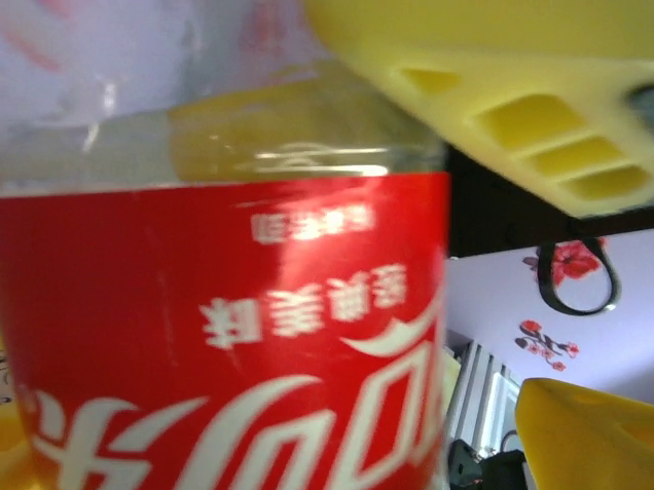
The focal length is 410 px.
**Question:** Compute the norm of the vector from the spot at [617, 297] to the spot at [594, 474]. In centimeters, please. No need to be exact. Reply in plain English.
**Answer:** Taking depth into account, the spot at [617, 297] and the spot at [594, 474] are 67 cm apart.

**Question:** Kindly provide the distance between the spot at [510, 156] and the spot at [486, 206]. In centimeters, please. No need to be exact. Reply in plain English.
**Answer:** The 3D distance between the spot at [510, 156] and the spot at [486, 206] comes to 6 cm.

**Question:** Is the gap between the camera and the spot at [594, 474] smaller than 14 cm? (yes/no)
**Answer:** Yes.

